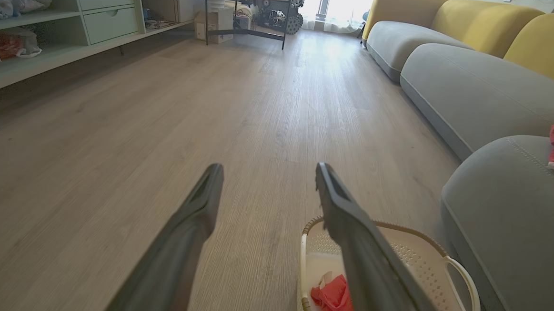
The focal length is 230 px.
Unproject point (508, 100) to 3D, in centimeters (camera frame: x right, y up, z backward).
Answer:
(81.0, 19.1, -77.4)

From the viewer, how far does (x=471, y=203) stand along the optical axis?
0.546m

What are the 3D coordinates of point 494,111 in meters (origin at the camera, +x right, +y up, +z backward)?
(0.789, 0.160, -0.810)

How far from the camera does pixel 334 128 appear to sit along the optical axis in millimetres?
1129

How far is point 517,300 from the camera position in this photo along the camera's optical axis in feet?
1.330

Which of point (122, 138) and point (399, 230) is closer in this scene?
point (399, 230)

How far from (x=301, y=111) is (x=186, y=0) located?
4.849 feet

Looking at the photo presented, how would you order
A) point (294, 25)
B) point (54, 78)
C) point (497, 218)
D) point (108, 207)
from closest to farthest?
1. point (497, 218)
2. point (108, 207)
3. point (54, 78)
4. point (294, 25)

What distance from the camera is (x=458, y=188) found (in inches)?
23.45

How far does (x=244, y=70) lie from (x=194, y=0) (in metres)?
0.900

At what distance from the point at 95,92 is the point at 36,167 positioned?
1.879 ft

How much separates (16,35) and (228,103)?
96.3 centimetres

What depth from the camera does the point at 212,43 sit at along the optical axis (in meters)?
2.117

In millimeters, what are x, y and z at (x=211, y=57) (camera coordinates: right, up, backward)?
(-513, 767, -1771)

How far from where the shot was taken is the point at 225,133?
0.983 m

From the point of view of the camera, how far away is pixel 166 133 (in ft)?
3.047

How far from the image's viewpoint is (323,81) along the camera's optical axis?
1646 millimetres

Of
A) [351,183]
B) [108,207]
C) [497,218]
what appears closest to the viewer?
[497,218]

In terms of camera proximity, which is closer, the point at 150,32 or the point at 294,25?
the point at 150,32

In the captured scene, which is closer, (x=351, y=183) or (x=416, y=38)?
(x=351, y=183)

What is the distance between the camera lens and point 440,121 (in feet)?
3.678

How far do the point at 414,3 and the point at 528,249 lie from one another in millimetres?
2802

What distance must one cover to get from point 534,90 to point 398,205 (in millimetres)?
678
